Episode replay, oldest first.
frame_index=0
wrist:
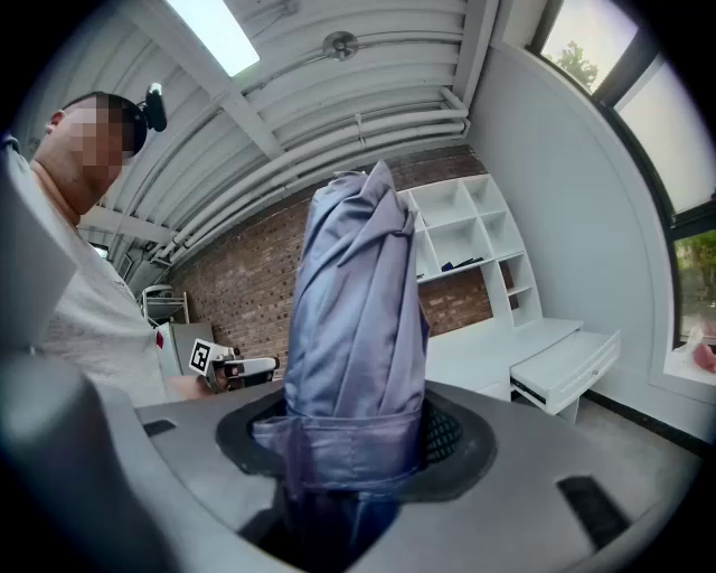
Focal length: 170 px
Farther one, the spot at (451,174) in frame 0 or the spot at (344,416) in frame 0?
The spot at (451,174) in frame 0
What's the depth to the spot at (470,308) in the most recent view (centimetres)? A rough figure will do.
124 cm
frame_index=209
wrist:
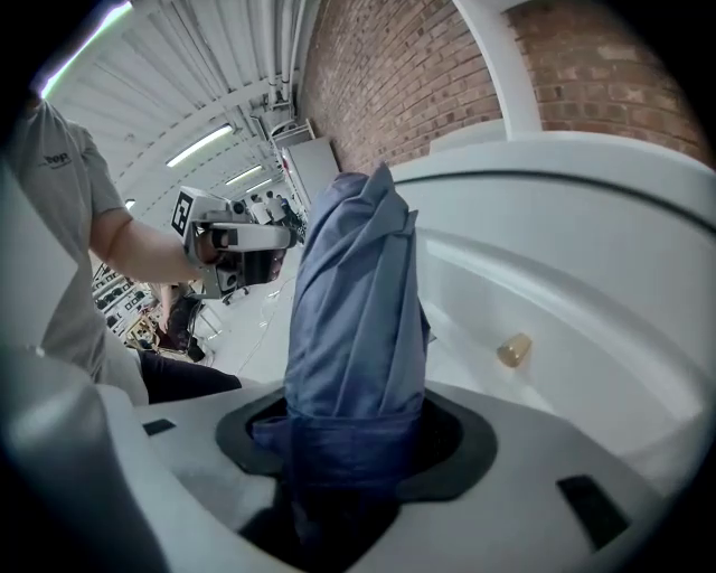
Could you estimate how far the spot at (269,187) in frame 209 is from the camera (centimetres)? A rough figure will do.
406 cm
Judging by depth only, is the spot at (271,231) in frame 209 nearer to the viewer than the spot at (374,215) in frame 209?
No
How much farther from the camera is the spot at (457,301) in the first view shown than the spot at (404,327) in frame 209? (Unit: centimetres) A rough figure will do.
117 cm
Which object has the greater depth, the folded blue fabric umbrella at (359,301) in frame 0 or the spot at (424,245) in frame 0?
The spot at (424,245) in frame 0
